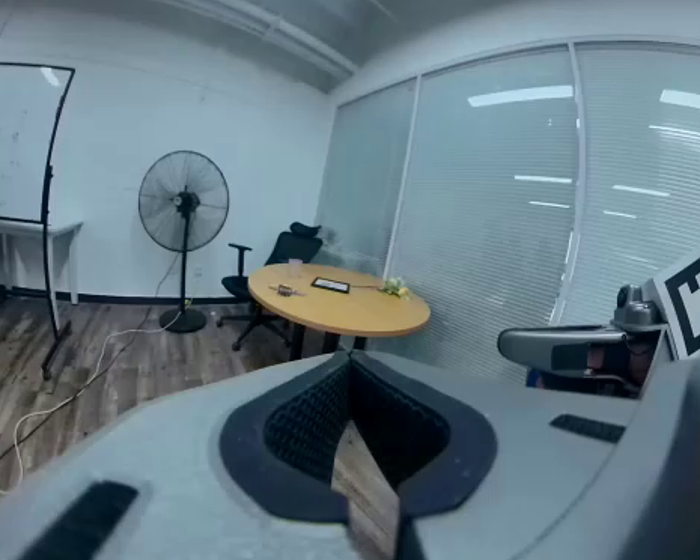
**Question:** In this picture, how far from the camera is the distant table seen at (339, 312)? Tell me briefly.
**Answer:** 0.92 meters from the camera.

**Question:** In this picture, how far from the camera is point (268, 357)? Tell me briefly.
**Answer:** 1.65 meters from the camera.

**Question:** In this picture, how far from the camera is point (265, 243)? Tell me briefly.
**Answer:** 2.28 meters from the camera.

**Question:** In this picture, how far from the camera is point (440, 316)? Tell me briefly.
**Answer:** 1.34 meters from the camera.

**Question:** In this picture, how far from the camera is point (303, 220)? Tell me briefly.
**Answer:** 2.42 meters from the camera.

